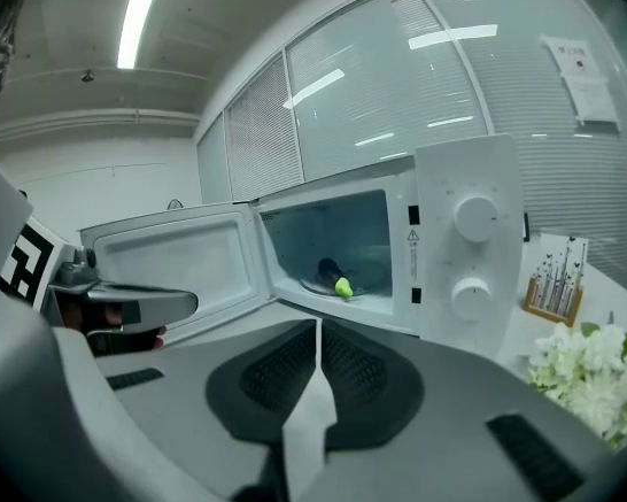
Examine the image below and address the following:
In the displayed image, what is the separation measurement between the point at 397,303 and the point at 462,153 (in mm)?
193

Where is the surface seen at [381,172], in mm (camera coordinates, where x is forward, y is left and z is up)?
(188, -83, 93)

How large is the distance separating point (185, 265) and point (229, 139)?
1911mm

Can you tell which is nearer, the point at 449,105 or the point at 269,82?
the point at 449,105

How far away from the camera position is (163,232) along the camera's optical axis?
0.257 m

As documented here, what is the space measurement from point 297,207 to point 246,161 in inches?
59.32

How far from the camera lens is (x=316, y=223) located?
0.545 m

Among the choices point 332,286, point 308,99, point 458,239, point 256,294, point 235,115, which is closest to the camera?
point 458,239

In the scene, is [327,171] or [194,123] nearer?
[327,171]

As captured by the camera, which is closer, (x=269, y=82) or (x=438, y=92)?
(x=438, y=92)

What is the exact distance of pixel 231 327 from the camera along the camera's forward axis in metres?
0.336

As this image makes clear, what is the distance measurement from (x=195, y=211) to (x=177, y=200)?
2.466 meters

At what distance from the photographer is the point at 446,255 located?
0.141 metres

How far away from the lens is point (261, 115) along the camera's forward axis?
3.934 ft

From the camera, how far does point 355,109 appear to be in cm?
75.8

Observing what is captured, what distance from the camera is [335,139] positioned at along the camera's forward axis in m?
0.887

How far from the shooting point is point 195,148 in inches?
88.94

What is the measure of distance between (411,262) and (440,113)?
0.846 meters

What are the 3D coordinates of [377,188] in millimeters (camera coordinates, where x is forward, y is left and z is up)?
(198, -79, 76)

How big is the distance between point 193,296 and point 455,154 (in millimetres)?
286

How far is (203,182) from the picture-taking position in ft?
7.363

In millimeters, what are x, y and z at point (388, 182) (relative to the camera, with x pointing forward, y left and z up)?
(186, -90, 81)

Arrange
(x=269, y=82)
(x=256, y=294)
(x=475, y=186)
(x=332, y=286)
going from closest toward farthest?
(x=475, y=186) → (x=332, y=286) → (x=256, y=294) → (x=269, y=82)
